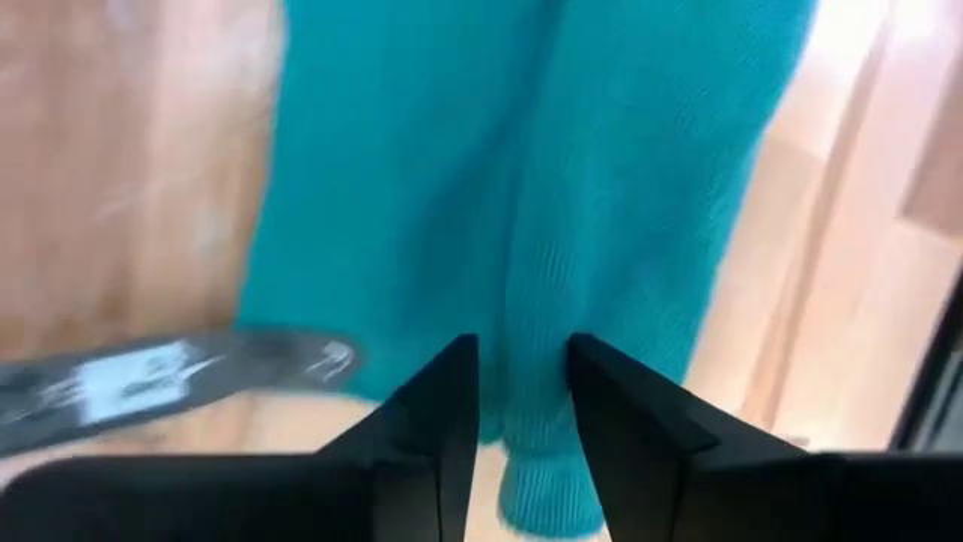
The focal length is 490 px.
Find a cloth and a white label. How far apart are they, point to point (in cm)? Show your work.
Cloth: at (516, 137), depth ≈ 12.8 cm
White label: at (128, 383), depth ≈ 10.8 cm
Gap across the image ≈ 10.7 cm
Depth gap = 12.8 - 10.8 = 2.0 cm
Straight-line distance = √(gap across the image² + depth gap²) = √(10.7² + 2.0²) = 10.9 cm
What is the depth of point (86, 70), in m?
0.102
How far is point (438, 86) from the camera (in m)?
0.122
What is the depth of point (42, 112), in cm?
10.1
